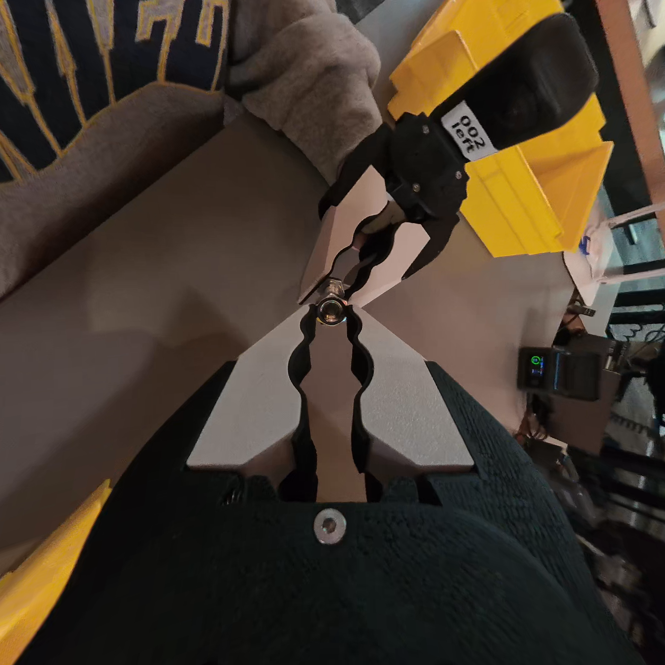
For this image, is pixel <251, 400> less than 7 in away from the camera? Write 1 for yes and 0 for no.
1
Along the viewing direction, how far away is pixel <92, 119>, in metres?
0.153 m
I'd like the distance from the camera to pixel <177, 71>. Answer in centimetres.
17.3 cm
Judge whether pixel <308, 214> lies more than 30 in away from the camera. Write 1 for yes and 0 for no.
0
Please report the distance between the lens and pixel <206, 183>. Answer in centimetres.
23.6 cm
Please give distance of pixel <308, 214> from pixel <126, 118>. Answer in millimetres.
151 mm
